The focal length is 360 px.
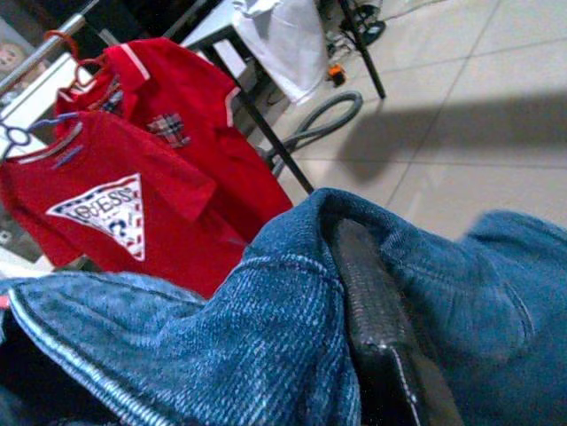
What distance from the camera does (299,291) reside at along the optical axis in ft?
0.216

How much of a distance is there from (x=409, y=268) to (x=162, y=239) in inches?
29.53

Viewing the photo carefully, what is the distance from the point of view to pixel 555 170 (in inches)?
34.76

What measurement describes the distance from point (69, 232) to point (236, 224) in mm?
354

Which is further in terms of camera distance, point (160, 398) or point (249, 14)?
point (249, 14)

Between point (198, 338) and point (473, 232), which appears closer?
point (198, 338)

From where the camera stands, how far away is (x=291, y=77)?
0.727 metres

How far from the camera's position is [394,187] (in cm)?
114.6

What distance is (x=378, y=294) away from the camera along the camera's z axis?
67 millimetres

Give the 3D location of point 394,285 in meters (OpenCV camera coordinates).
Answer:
(0.022, 0.015, 0.072)

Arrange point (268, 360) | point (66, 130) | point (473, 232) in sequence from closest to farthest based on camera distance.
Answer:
point (268, 360), point (473, 232), point (66, 130)

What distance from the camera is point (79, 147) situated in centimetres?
66.1

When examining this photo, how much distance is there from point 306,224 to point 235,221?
0.789m

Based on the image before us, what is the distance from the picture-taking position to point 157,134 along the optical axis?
0.756m

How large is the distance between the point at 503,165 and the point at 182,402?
110.5cm

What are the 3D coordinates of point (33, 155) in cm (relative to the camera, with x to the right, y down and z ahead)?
(-46.6, -10.0, 66.8)

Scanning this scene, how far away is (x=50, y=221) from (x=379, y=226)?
0.809 metres

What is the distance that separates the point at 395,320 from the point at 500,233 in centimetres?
10.2

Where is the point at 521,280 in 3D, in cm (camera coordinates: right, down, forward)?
(8.1, 2.4, 12.1)

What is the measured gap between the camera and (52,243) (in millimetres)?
759

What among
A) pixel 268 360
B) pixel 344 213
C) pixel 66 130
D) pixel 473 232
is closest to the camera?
pixel 268 360

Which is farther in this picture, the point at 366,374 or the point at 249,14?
the point at 249,14

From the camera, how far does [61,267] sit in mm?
783
